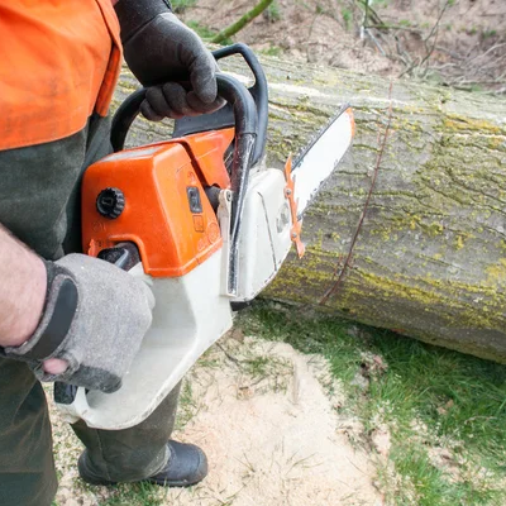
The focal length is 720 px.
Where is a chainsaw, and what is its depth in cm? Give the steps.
Location: (195, 230)
Edge pixels: (96, 424), (263, 75)
Span in the image = sqrt((263 - 96)^2 + (424 - 75)^2) = 387 px
Actual span: about 42.1 cm
Distance from the camera = focal length * actual span / span in the image = 720 * 42.1 / 387 = 78.3 cm
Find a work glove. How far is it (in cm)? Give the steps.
Location: (89, 323)
Edge pixels: (56, 380), (119, 268)
Span in the image = sqrt((119 - 56)^2 + (380 - 268)^2) = 129 px
Actual span: about 11.2 cm
Distance from the camera = focal length * actual span / span in the image = 720 * 11.2 / 129 = 62.5 cm
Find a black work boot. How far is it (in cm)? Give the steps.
Location: (172, 472)
Edge pixels: (80, 473), (208, 464)
Span in the image = sqrt((208 - 80)^2 + (473 - 464)^2) = 128 px
Actual span: about 21.2 cm
Distance from the camera = focal length * actual span / span in the image = 720 * 21.2 / 128 = 119.2 cm
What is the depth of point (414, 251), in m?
1.20
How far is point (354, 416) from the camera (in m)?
1.30
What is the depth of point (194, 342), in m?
0.77
